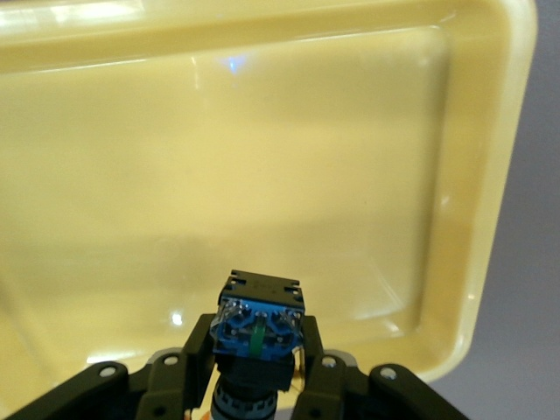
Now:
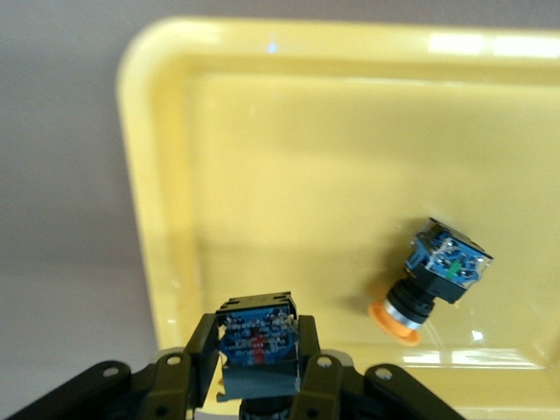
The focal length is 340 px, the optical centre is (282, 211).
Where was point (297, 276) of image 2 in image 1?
[112, 288]
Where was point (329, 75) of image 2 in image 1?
[43, 72]
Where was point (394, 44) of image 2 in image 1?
[60, 27]
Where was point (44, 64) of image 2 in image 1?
out of view
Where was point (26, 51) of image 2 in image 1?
out of view
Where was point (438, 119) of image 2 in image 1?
[189, 99]
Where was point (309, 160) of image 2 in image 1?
[67, 167]
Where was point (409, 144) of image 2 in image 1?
[169, 132]
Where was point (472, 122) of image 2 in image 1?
[227, 96]
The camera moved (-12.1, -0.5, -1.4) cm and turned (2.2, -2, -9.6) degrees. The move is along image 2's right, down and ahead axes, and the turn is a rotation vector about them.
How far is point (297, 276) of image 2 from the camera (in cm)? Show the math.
Match in image 1: (112, 288)
Lens distortion: small
With the camera's turn undone = (112, 288) rotated by (-2.2, 2, 9.6) degrees = (114, 272)
Disparity in x = 114 − 297 = -183 px
Pixels from centre = 114 − 282 = -168 px
Depth = (focal length × move right − pixels from centre × move ahead) / disparity = (340 × (-12.1) − (-168) × (-1.4)) / (-183) = (-4114 − 235.2) / (-183) = -4349.2 / (-183) = 23.8 cm
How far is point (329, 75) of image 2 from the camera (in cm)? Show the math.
Match in image 1: (43, 72)
Lens distortion: small
With the camera's turn undone = (43, 72) rotated by (-2.2, 2, 9.6) degrees = (88, 55)
Disparity in x = 88 − 329 = -241 px
Pixels from centre = 88 − 282 = -194 px
Depth = (focal length × move right − pixels from centre × move ahead) / disparity = (340 × (-12.1) − (-194) × (-1.4)) / (-241) = (-4114 − 271.6) / (-241) = -4385.6 / (-241) = 18.2 cm
